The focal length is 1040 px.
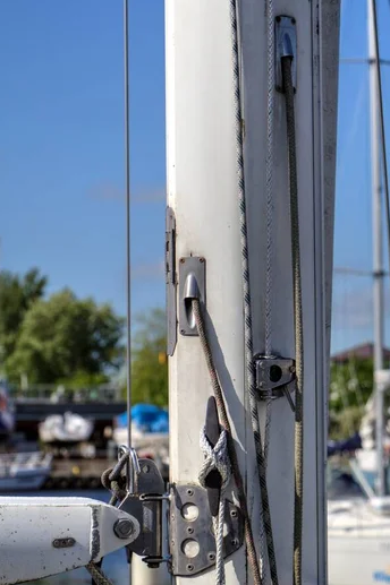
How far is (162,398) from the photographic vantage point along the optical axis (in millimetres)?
70140

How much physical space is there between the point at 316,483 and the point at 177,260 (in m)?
0.64

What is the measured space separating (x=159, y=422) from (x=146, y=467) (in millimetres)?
53118

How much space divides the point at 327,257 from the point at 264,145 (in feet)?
1.24

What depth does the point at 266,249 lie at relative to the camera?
2509 millimetres

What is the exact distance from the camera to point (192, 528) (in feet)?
7.75

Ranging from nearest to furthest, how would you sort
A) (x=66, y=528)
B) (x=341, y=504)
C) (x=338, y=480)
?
(x=66, y=528) → (x=341, y=504) → (x=338, y=480)

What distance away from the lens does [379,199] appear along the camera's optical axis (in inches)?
844

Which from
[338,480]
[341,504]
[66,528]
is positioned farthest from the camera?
[338,480]

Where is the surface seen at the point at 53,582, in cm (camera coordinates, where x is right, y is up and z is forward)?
(-284, -584, 2078)

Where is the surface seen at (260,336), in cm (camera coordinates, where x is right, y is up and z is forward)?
(16, -11, 249)

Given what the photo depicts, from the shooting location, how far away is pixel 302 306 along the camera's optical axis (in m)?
2.51

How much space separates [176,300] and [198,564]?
2.04 feet

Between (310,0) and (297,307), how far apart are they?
2.59 ft

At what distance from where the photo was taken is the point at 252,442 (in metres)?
2.43

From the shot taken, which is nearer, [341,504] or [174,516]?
[174,516]

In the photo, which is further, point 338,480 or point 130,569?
point 338,480

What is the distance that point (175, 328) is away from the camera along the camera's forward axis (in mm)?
2505

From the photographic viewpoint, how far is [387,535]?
1634 cm

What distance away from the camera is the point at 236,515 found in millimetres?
2372

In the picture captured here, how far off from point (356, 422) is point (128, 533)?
1914 inches

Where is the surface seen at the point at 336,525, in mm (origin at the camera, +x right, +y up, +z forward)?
(2349, -3887, 17189)

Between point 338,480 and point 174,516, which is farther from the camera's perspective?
point 338,480
